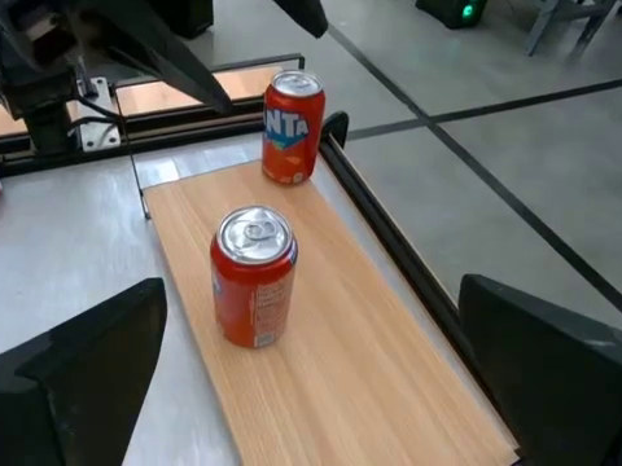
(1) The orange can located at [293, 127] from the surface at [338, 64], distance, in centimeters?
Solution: 231.8 cm
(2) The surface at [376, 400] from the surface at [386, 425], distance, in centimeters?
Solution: 2.0 cm
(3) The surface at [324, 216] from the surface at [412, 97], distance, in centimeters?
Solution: 210.8 cm
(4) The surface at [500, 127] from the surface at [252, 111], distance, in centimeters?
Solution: 196.6 cm
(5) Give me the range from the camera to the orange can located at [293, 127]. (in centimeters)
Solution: 44.2 cm
